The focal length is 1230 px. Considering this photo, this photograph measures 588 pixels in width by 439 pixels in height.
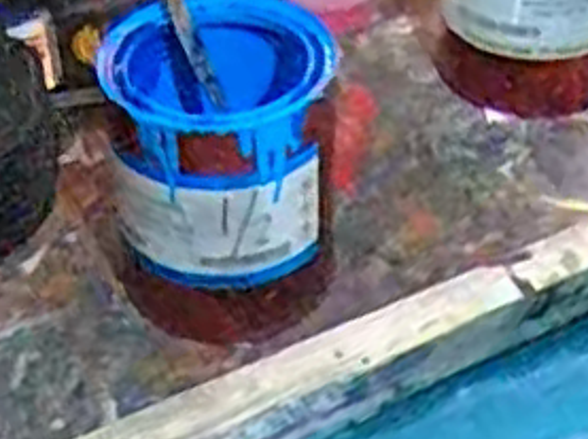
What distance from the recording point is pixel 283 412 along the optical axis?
1.783 feet

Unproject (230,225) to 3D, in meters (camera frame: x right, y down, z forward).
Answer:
(-0.030, 0.003, 0.574)

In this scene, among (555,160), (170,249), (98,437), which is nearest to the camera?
(98,437)

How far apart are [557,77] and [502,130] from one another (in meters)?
0.050

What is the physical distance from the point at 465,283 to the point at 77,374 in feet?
0.637

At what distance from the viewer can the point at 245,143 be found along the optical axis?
21.49 inches

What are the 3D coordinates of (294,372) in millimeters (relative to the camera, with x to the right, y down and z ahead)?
(0, 67, 549)

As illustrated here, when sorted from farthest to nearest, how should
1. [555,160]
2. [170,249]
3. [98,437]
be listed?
[555,160]
[170,249]
[98,437]

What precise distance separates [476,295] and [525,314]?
26 mm

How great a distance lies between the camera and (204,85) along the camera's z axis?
637 mm

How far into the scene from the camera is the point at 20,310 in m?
0.638

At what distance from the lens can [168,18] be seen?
60.9 cm

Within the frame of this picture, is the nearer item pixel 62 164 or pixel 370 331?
pixel 370 331

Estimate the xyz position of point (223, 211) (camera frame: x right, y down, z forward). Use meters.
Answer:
(-0.032, -0.004, 0.567)

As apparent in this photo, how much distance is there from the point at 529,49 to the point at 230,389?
30.1cm

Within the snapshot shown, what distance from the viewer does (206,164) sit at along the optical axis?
1.818ft

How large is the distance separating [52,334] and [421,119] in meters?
0.264

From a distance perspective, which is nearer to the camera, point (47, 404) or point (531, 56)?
point (47, 404)

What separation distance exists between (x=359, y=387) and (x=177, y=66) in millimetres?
190

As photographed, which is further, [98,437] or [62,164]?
[62,164]

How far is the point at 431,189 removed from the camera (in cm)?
71.2

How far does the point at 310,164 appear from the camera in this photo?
0.568 meters

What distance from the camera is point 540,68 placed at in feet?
2.480
